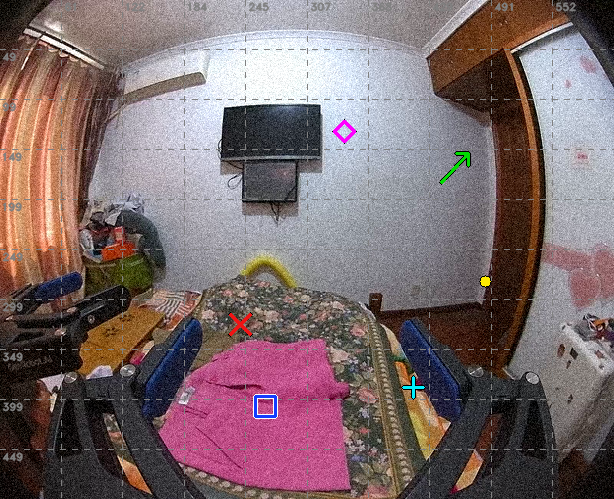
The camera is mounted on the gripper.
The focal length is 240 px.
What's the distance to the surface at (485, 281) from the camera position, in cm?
From the viewpoint of this photo, the surface at (485, 281) is 188 cm away.
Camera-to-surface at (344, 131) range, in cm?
From the viewpoint of this photo, the surface at (344, 131) is 162 cm away.
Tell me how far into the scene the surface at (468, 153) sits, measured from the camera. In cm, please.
The surface at (468, 153) lies at roughly 166 cm from the camera.
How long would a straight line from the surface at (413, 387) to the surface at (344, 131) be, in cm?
As the crow flies, the surface at (413, 387) to the surface at (344, 131) is 171 cm.
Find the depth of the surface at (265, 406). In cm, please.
Measured from the camera, the surface at (265, 406) is 41 cm away.
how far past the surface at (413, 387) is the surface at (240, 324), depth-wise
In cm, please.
The camera's distance to the surface at (240, 324) is greater than its distance to the surface at (413, 387) by 36 cm.
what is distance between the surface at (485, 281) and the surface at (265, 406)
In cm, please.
The Euclidean distance from the surface at (485, 281) to the surface at (265, 406) measures 247 cm.
